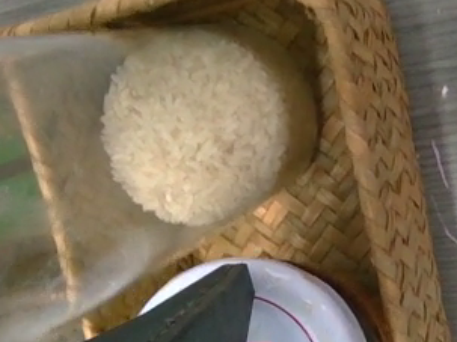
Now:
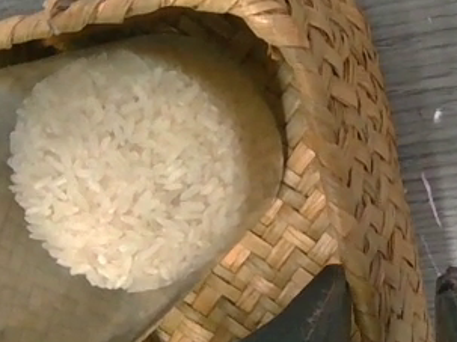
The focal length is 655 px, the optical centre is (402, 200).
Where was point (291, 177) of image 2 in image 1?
[324, 144]
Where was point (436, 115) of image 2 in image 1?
[444, 91]
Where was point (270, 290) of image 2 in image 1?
[303, 245]
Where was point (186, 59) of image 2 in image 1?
[243, 38]
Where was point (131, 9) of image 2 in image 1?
out of view
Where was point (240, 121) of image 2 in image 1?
[284, 88]
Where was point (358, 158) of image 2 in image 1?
[372, 104]
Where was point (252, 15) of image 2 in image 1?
out of view
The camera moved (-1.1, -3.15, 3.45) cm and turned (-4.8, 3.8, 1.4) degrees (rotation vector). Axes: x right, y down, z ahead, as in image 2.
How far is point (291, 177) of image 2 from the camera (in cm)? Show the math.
Same point in image 1: (324, 144)
Lens distortion: small
Corrected for the turn = (324, 144) rotated by (4.8, -3.8, -1.4) degrees = (276, 90)
Shift in y = 90 - 177 = -87 px
Pixels from centre = 90 - 200 = -110 px
Depth = (focal length · move down - pixels from centre · move ahead) / shift = (655 · (-3.15) - (-110) · 3.45) / (-87) = (-2063.25 - (-379.5)) / (-87) = -1683.75 / (-87) = 19.4 cm
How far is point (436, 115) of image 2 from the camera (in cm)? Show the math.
Same point in image 1: (444, 91)
Lens distortion: small
Corrected for the turn = (444, 91) rotated by (4.8, -3.8, -1.4) degrees = (397, 33)
Shift in y = 33 - 115 = -82 px
Pixels from centre = 33 - 200 = -167 px
Depth = (focal length · move down - pixels from centre · move ahead) / shift = (655 · (-3.15) - (-167) · 3.45) / (-82) = (-2063.25 - (-576.15)) / (-82) = -1487.1 / (-82) = 18.1 cm
